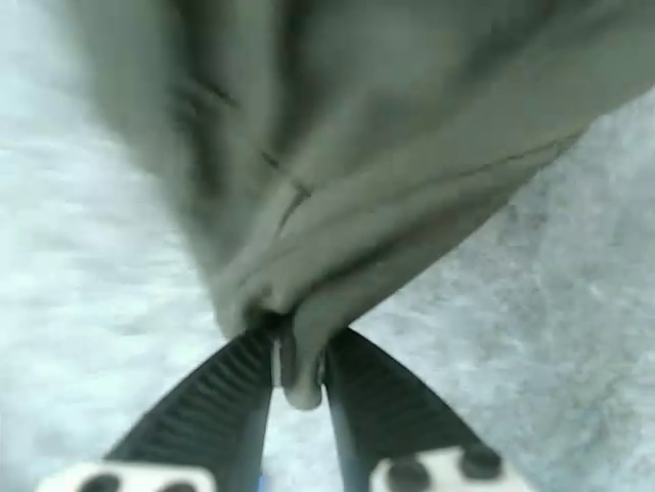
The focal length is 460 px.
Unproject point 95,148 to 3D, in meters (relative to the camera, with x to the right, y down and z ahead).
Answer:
(-0.067, -0.029, 0.135)

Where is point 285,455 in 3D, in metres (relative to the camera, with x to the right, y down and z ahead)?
(-0.016, 0.079, 0.176)

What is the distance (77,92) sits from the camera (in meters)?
0.129

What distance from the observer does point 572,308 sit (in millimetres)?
148

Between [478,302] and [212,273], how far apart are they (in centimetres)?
8.5

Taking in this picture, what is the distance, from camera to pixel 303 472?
0.586 ft

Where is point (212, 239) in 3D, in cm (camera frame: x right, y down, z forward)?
(-3.4, -0.2, 13.8)

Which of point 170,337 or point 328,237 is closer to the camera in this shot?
point 328,237

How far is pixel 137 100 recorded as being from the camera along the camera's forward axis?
4.82 inches

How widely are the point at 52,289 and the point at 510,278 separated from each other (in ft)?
0.490

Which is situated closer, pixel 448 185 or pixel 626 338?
pixel 448 185

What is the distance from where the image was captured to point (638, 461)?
16.6cm

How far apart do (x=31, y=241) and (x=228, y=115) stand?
78 mm

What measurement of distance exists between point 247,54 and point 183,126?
2.6 centimetres

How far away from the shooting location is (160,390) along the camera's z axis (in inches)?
6.62

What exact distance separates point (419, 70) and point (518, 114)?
0.092 ft

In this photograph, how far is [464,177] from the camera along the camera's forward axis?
12.7 centimetres

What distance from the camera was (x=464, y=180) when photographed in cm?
12.7

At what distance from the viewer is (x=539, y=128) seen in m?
0.121

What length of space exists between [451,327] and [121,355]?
0.377ft

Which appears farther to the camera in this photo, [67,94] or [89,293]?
[89,293]
